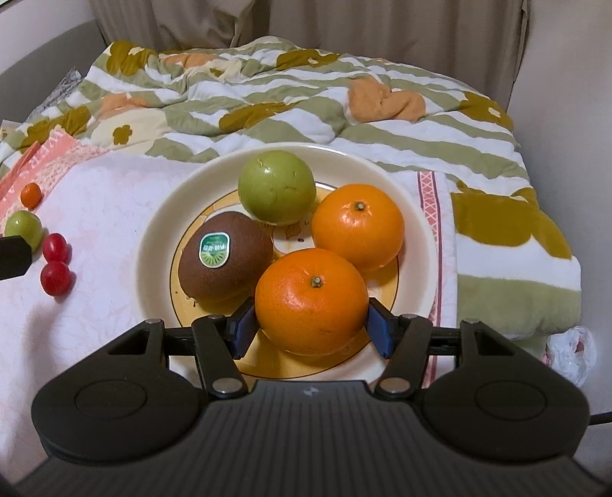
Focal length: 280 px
1. What's the camera depth reading for pixel column 400, row 131?
25.0 inches.
2. Pick the nearer of pixel column 418, row 59 and pixel column 422, row 262.
Pixel column 422, row 262.
3. Tell me the distance from the viewpoint to pixel column 249, row 372.
5.9 inches.
4. Is pixel column 248, row 39 nearer to the point the photo was taken from than pixel column 462, row 121?
No.
5. Compute the depth of pixel column 383, row 106 in camera coordinates.
26.0 inches.
6. Calculate the distance from pixel column 383, row 106 to pixel column 400, row 131.
3.5 inches.
7. How far would I have to move to get from pixel column 249, row 372 to pixel column 462, row 121 in a straight line?
30.7 inches.
